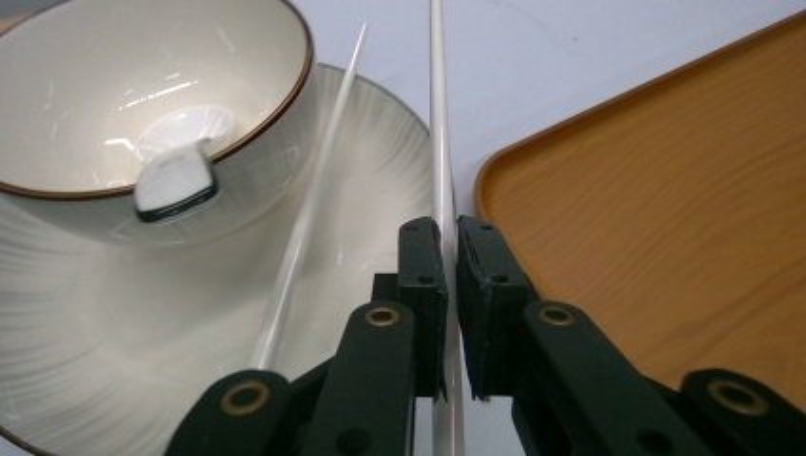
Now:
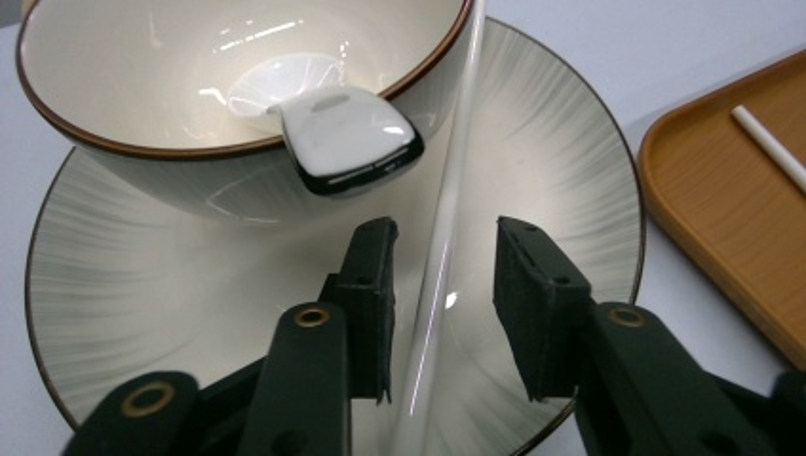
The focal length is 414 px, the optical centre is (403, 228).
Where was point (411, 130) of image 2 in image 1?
[211, 178]
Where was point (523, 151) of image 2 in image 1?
[386, 183]
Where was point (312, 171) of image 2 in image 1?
[142, 208]
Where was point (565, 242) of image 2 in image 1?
hidden
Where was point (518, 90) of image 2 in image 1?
[382, 134]
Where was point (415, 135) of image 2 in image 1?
[213, 181]
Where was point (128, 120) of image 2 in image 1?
[40, 166]
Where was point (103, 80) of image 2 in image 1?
[18, 134]
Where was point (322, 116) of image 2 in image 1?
[162, 171]
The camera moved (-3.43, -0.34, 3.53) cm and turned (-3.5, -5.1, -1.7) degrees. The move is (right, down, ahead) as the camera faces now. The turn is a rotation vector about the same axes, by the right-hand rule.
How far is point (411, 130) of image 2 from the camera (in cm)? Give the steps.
In image 1: (211, 178)
Lens distortion: small
Without the rotation = (211, 178) rotated by (3.5, 5.1, 1.7) degrees = (254, 149)
Parallax in x = 254 − 411 = -157 px
Pixels from centre = 254 − 403 = -149 px
Depth = (focal length × move right − pixels from centre × move ahead) ÷ parallax = (414 × (-3.43) − (-149) × 3.53) ÷ (-157) = (-1420.02 − (-525.97)) ÷ (-157) = -894.05 ÷ (-157) = 5.7 cm
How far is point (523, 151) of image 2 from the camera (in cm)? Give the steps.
In image 1: (386, 183)
Lens distortion: small
Without the rotation = (386, 183) rotated by (3.5, 5.1, 1.7) degrees = (425, 157)
Parallax in x = 425 − 523 = -98 px
Pixels from centre = 425 − 403 = 22 px
Depth = (focal length × move right − pixels from centre × move ahead) ÷ parallax = (414 × (-3.43) − 22 × 3.53) ÷ (-98) = (-1420.02 − 77.66) ÷ (-98) = -1497.68 ÷ (-98) = 15.3 cm
